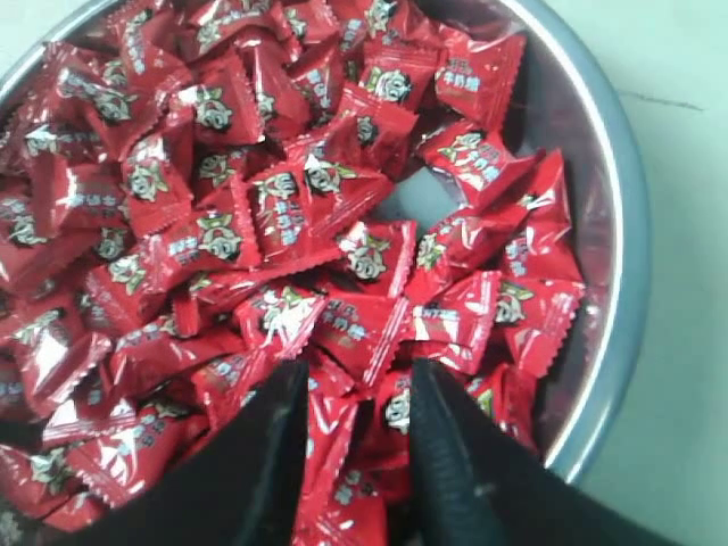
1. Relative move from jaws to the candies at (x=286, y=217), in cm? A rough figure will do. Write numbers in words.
Two centimetres left, two centimetres up and seven centimetres forward
